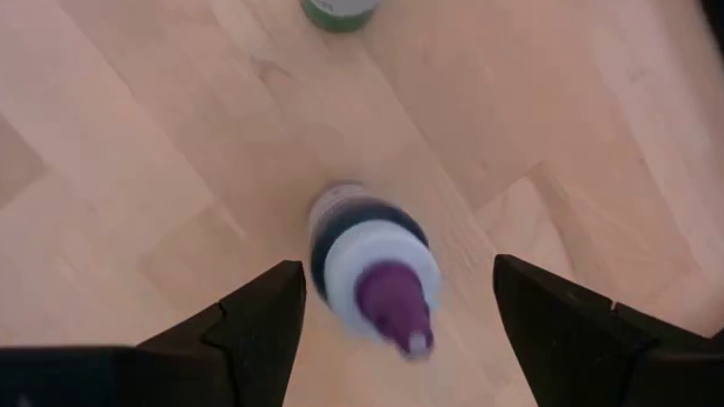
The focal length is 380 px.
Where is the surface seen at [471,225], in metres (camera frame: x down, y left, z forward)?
(0.010, -0.051, 0.179)

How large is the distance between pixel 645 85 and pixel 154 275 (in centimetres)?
24.5

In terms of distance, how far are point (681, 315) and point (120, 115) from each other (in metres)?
0.288

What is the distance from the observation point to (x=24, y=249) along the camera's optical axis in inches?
6.20

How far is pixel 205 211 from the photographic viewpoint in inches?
6.40

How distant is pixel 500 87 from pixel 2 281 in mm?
230

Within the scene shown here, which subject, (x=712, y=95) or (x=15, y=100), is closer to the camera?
(x=15, y=100)

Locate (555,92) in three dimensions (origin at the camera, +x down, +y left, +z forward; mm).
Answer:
(-52, -90, 178)

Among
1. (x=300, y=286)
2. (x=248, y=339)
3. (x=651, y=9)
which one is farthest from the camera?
(x=651, y=9)

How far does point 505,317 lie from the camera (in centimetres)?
9.8

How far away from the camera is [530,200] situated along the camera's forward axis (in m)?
0.182

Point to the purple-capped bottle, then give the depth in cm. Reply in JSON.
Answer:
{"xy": [374, 267], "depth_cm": 9.7}

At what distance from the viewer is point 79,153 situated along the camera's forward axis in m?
0.155

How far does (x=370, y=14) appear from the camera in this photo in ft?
0.494

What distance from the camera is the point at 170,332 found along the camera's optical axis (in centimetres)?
6.3

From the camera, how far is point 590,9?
17.4 cm

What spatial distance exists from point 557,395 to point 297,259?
11.7 centimetres

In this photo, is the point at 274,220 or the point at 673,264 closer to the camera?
the point at 274,220
